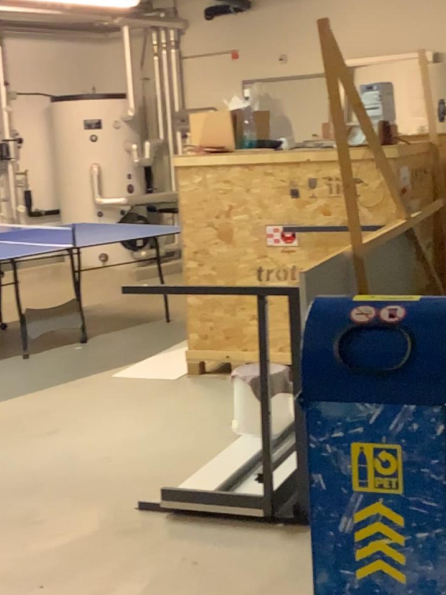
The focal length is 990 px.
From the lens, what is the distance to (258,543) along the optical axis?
12.1ft

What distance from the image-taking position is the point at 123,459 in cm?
467

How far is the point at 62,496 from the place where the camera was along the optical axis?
425cm

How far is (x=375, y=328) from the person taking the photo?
2.43 meters

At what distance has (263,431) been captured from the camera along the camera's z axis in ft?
14.2

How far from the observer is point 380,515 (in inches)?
97.3

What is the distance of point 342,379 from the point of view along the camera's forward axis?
2458 mm

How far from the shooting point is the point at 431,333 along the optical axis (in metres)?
2.39
